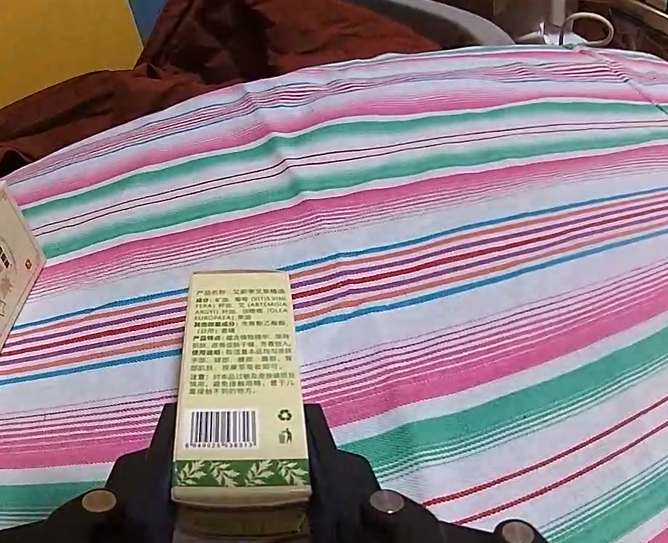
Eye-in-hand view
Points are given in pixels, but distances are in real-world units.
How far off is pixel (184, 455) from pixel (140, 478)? I get 1.1cm.
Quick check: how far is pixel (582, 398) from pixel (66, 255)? 22.6cm
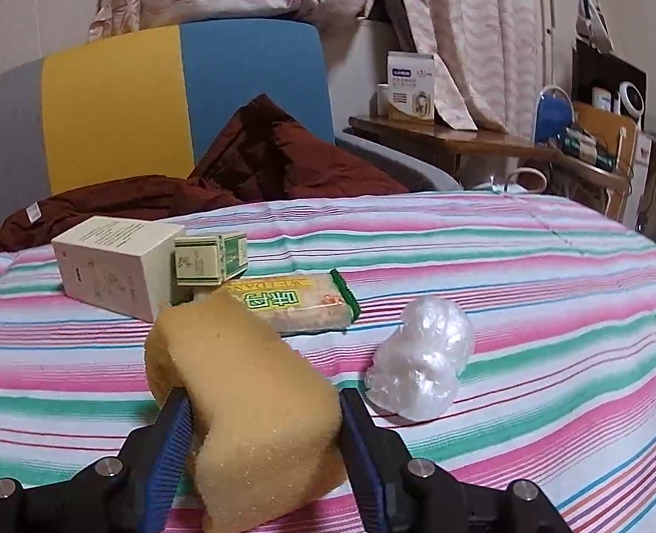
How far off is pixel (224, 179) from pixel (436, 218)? I get 50.4cm.
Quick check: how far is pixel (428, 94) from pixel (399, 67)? 12.2cm
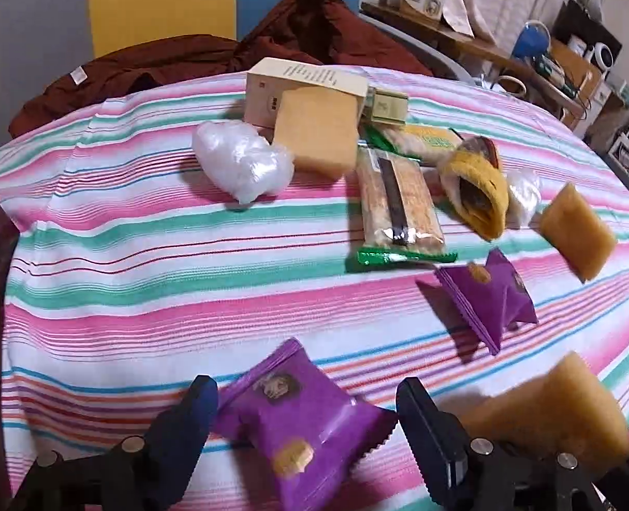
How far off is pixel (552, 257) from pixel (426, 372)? I get 18.1cm.
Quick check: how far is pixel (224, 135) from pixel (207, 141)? 1.1cm
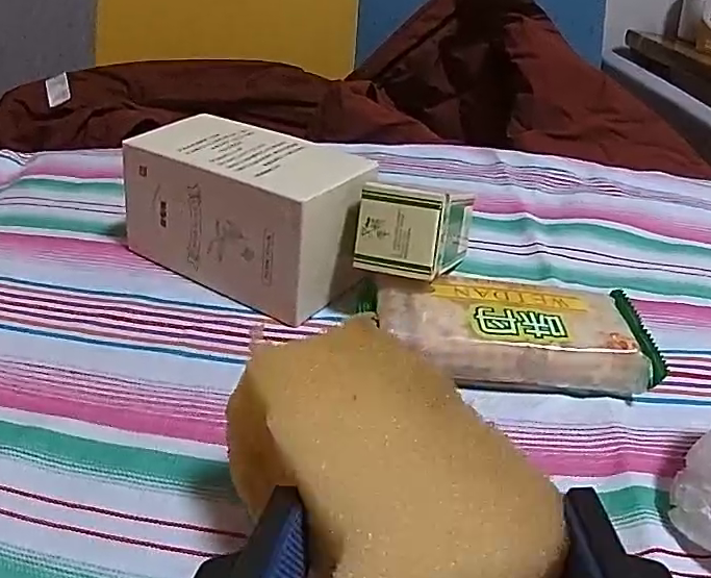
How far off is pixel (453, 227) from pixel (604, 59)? I get 82.2cm.
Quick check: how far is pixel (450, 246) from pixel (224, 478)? 11.7cm
